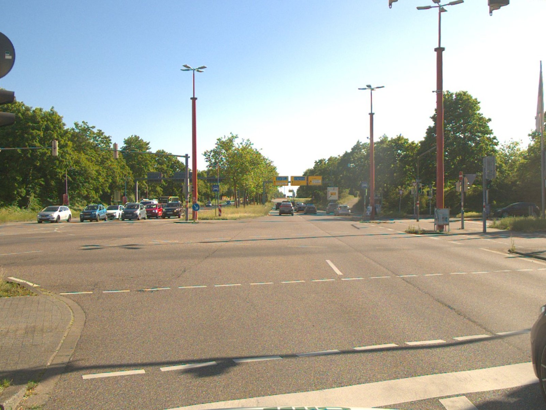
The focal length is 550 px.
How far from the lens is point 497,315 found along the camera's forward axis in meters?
7.85

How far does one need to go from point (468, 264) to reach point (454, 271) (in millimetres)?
1463

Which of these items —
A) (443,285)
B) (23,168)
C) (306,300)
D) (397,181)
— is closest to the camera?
(306,300)

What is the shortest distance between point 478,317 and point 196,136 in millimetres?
42007

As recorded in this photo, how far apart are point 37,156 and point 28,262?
52197 millimetres

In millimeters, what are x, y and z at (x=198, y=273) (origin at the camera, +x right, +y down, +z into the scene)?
(-1687, 1467, 12499)

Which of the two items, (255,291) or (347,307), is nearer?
(347,307)

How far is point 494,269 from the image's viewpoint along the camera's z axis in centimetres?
1340

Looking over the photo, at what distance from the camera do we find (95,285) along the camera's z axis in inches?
422

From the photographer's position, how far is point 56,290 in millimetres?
10191

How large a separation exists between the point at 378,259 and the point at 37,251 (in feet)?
35.6

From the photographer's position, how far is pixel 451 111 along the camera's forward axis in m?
66.2

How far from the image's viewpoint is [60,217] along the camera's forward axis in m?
50.0

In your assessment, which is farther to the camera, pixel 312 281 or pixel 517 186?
pixel 517 186

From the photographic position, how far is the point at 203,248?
61.9ft

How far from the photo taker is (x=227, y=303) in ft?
29.1

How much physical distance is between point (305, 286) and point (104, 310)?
3.85 metres

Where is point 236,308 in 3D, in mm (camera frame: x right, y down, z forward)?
(-546, 1499, 8401)

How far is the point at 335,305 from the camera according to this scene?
860cm

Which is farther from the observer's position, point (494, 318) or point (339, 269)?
point (339, 269)

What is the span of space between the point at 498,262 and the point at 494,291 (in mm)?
5254

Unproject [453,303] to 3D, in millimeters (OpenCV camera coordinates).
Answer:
(2900, 1501, 8821)

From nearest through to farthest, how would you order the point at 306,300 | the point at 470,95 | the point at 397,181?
the point at 306,300 < the point at 470,95 < the point at 397,181
